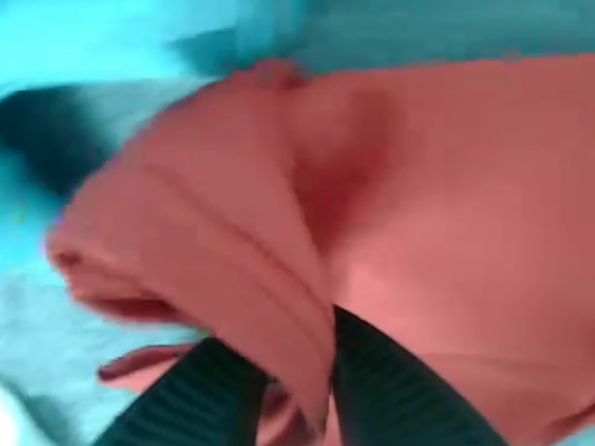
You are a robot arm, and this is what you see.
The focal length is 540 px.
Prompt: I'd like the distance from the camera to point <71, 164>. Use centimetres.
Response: 15.7

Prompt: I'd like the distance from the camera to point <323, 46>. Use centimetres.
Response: 13.9

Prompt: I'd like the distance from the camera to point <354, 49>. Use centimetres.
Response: 13.9

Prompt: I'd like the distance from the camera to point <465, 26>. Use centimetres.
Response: 13.4

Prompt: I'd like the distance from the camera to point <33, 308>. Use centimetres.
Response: 18.1

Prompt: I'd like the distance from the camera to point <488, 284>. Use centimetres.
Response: 15.5

